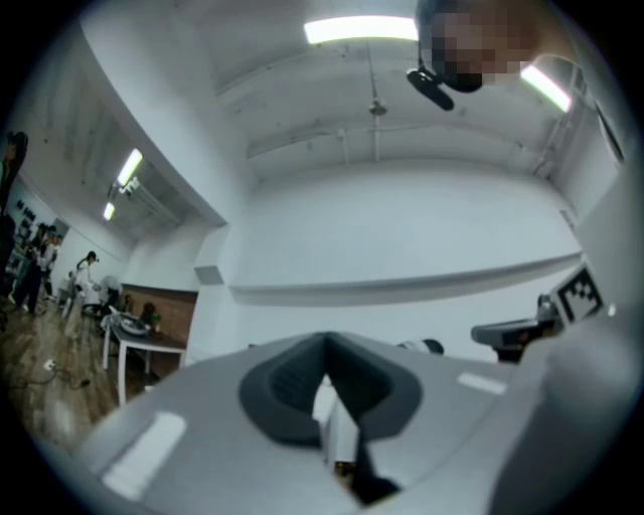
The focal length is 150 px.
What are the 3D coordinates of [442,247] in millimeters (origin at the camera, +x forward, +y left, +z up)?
(1010, -927, 70)

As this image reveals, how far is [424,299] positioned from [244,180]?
7.704 feet

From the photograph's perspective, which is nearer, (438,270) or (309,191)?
(438,270)

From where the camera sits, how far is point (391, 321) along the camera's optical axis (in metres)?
1.00

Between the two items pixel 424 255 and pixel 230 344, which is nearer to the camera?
pixel 424 255

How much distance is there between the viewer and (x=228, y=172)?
1.46m

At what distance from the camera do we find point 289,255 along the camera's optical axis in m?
1.29

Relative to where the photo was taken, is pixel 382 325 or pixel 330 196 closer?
pixel 382 325

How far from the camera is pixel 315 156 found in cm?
176.7

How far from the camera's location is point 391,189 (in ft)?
4.65

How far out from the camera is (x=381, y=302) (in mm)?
1084

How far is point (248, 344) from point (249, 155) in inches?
89.25

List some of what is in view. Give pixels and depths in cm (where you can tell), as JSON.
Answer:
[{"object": "white wall", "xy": [403, 241], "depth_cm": 111.5}, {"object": "wood floor", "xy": [35, 378]}, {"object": "long ceiling light", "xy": [361, 28]}, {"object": "marker cube", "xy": [581, 293]}, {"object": "white table", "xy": [151, 346]}]

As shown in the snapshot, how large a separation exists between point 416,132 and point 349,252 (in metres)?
1.74

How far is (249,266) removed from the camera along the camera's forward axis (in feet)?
4.42

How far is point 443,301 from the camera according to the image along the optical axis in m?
0.96

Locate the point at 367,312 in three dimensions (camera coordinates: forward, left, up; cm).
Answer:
(107.4, -32.9, -41.7)

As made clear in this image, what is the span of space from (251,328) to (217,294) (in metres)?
0.46
